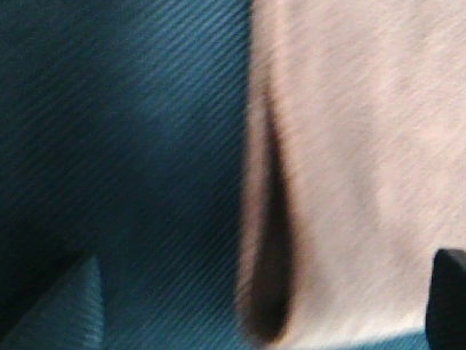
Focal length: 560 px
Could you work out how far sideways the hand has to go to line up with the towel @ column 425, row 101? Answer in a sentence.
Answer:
Compared with the fingertips, the towel @ column 425, row 101 sits off to the side by 45mm right.
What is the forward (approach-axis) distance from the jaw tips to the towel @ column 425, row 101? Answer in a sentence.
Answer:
Measured along the approach axis, the fingertips are short of the towel @ column 425, row 101 by 47mm.
